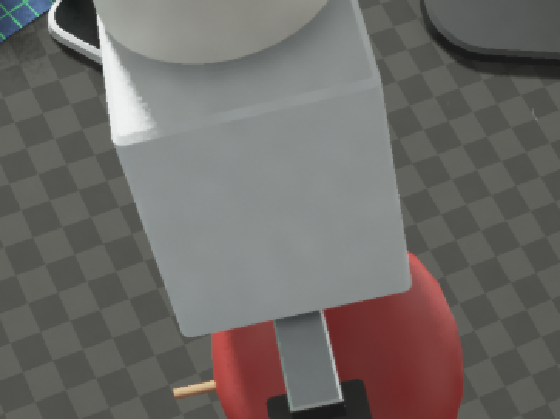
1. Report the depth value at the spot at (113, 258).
0.605 m
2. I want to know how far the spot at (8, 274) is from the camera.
0.591 m
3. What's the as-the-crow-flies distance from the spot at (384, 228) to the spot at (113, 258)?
0.344 m
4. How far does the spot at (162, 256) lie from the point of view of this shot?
0.268 m
